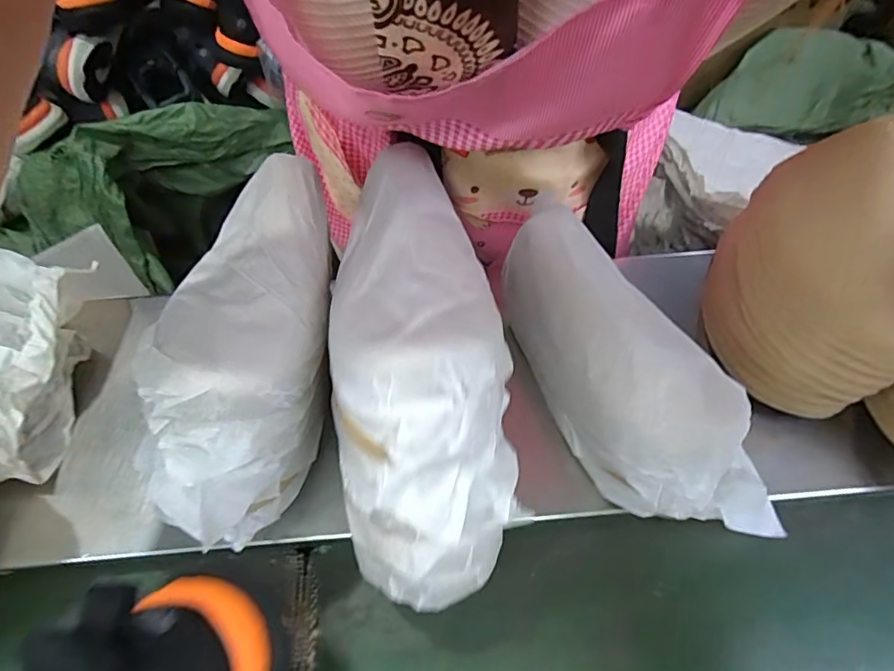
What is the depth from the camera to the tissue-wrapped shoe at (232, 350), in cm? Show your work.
Opposite edges: (257, 169), (245, 546)
Physical size across the line of sight ≈ 24.0 cm
Apparent size = sqrt((257 - 245)^2 + (546 - 169)^2) = 377 px
Focal length ≈ 520 px
Depth = focal length * physical size / apparent size = 520 * 24.0 / 377 = 33.1 cm
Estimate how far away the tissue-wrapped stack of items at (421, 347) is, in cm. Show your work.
Opposite edges: (406, 142), (433, 611)
Physical size across the line of sight ≈ 26.9 cm
Apparent size = sqrt((433 - 406)^2 + (611 - 142)^2) = 470 px
Depth = focal length * physical size / apparent size = 520 * 26.9 / 470 = 29.8 cm
